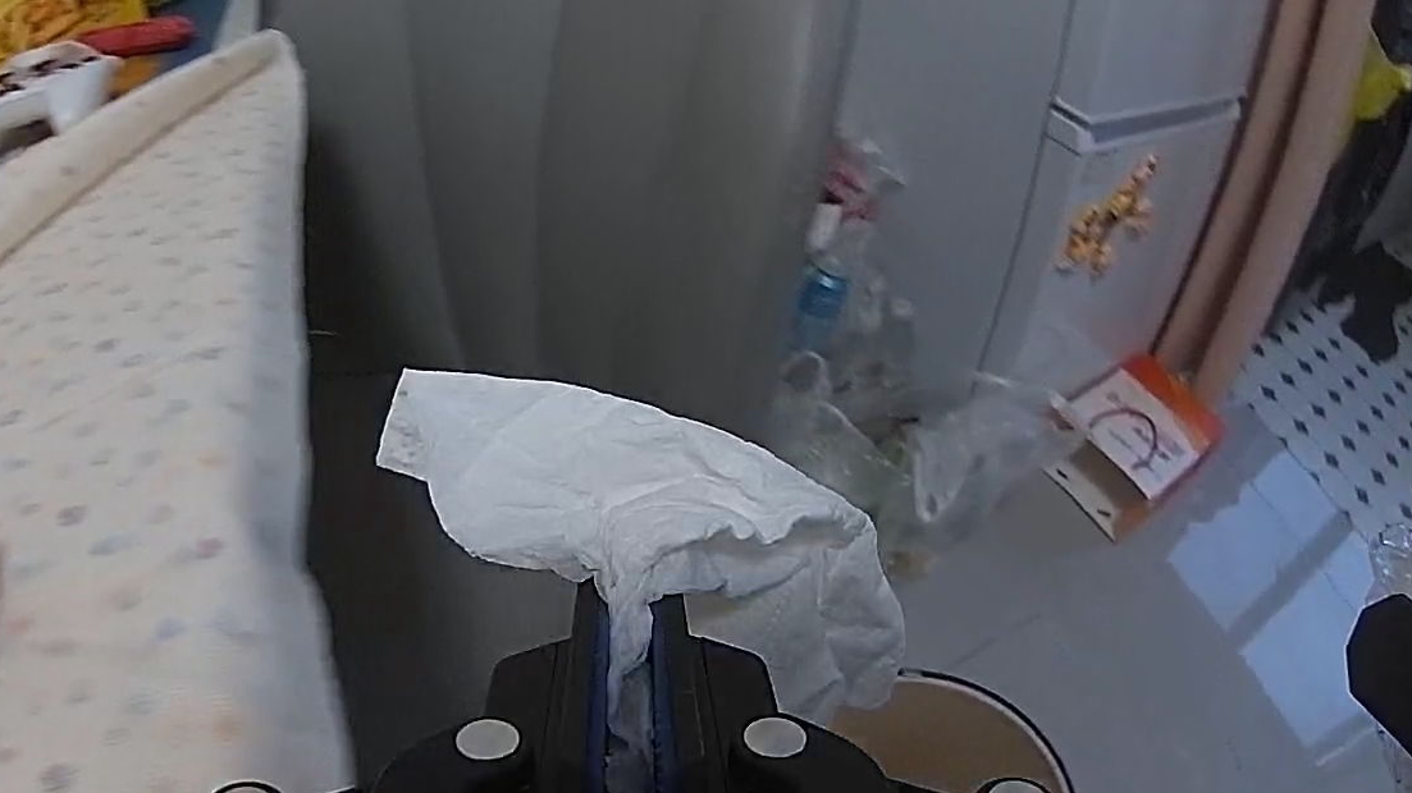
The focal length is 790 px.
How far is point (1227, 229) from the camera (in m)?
0.920
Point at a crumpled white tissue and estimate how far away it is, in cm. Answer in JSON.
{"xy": [658, 512], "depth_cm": 12.9}
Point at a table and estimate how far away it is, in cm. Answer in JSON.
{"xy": [109, 390], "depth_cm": 24.0}
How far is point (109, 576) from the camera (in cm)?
18.4
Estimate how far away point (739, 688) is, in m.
0.090
